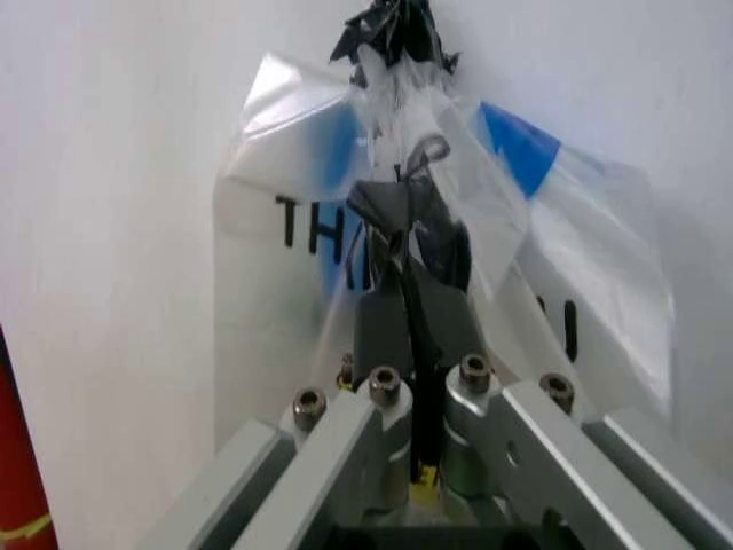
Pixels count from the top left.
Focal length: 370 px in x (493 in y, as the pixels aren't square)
(1) Answer this for the image: the point at x=614, y=23 closer to the camera than the point at x=42, y=28? Write 1 for yes and 0 for no.
Solution: 1
(2) Answer this for the image: the point at x=694, y=150 closer to the camera than the point at x=168, y=195? Write 1 for yes and 0 for no.
Solution: 1
(3) Answer this for the image: the point at x=141, y=64 closer to the camera than the point at x=494, y=25? Write 1 for yes and 0 for no.
Solution: 0
